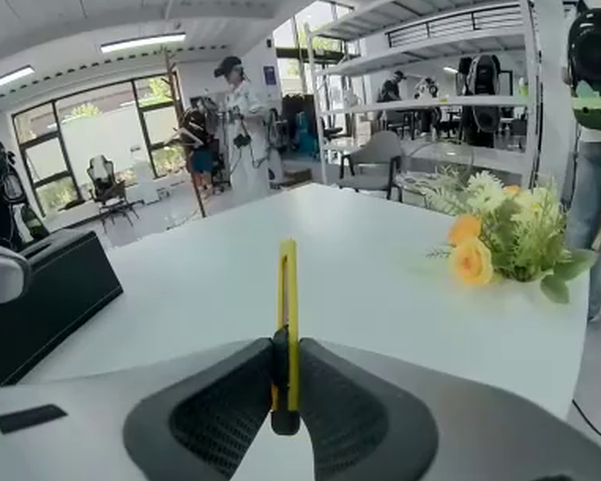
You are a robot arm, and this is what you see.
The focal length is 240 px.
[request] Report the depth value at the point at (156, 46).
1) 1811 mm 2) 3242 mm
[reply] 2
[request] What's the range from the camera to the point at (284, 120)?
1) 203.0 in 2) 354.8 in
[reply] 1
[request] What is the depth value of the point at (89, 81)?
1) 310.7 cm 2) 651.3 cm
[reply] 1
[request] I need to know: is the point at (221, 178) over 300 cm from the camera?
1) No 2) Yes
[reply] 2
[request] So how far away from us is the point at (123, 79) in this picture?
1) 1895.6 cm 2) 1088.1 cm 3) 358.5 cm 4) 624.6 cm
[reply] 3
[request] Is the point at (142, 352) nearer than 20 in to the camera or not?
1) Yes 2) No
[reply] 1
